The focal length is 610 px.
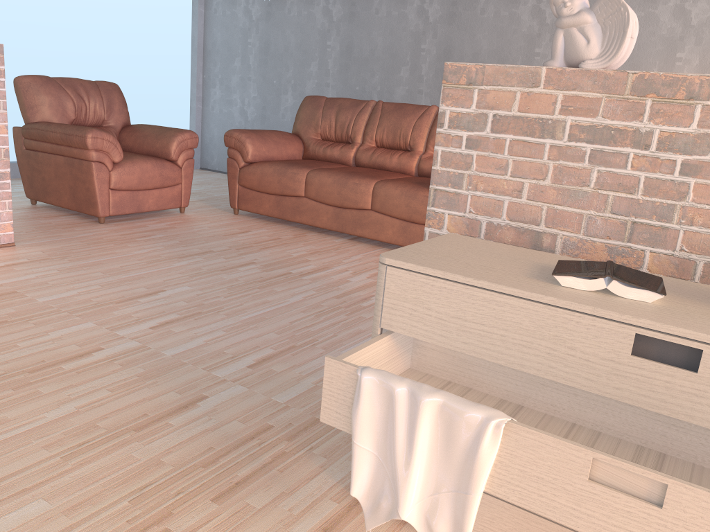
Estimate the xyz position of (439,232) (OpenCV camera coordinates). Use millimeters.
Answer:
(240, -96, 1752)

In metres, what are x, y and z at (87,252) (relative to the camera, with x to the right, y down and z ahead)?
(-1.48, -0.07, 3.40)

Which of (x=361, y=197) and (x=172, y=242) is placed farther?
(x=361, y=197)

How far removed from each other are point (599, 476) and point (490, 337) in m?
0.35

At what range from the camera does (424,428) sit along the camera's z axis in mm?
1078

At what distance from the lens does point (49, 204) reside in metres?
4.56

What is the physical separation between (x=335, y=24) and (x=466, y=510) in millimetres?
5700

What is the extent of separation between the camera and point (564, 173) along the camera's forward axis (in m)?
1.54

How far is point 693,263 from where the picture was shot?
1413 millimetres

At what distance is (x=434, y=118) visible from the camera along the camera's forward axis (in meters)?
4.62

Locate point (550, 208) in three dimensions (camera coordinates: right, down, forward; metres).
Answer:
(0.50, -0.15, 1.57)

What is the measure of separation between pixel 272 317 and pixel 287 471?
114cm

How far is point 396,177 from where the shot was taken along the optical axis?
4341 millimetres

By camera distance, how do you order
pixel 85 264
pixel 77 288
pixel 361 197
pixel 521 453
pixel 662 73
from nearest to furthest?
pixel 521 453
pixel 662 73
pixel 77 288
pixel 85 264
pixel 361 197

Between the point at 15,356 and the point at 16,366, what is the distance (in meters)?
0.08

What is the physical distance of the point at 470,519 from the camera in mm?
1061

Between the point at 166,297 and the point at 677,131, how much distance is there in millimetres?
2167

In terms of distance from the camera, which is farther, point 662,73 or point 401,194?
point 401,194

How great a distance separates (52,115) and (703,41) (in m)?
4.64

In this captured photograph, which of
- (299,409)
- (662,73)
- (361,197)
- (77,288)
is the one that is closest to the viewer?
(662,73)

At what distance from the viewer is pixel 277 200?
4533 mm

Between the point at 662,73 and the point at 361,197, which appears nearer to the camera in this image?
the point at 662,73

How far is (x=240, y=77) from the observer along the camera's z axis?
6783mm
